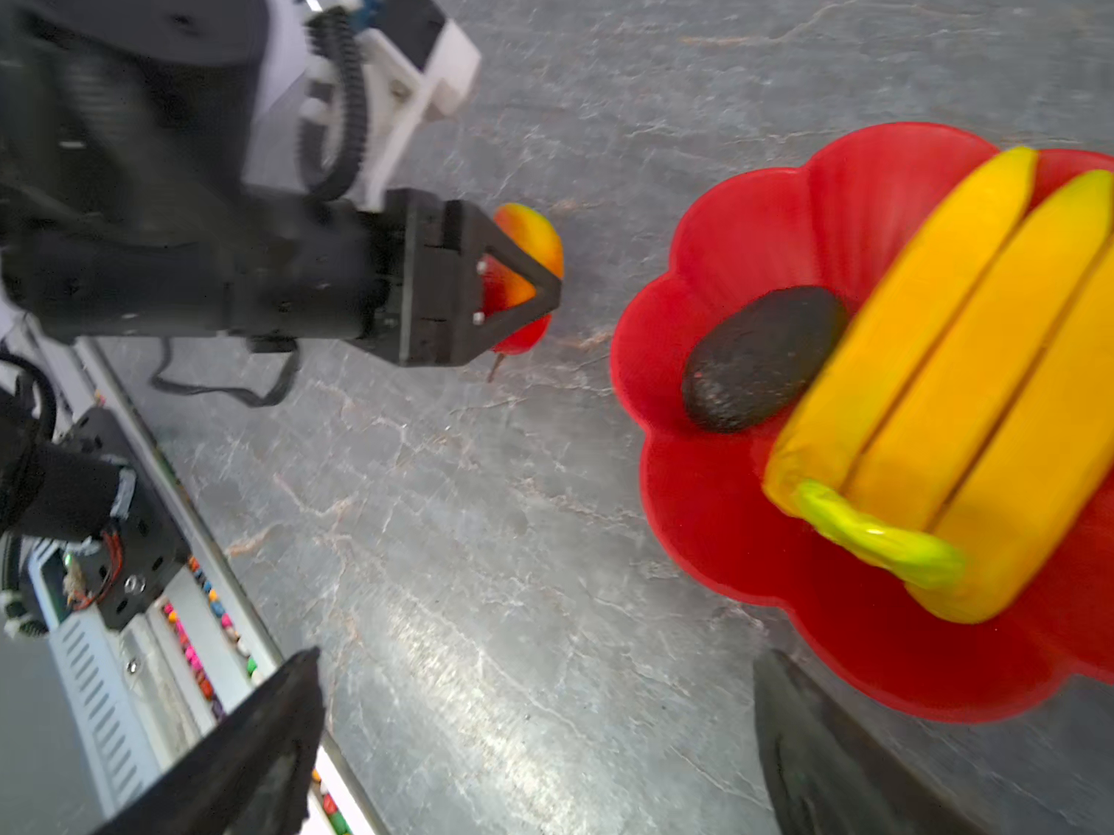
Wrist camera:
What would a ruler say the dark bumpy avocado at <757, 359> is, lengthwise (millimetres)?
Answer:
91 millimetres
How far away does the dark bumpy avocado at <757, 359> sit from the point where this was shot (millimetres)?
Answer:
234 millimetres
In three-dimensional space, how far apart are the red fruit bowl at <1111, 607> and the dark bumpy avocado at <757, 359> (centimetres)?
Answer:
14.7 centimetres
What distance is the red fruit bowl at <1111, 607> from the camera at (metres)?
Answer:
0.180 metres
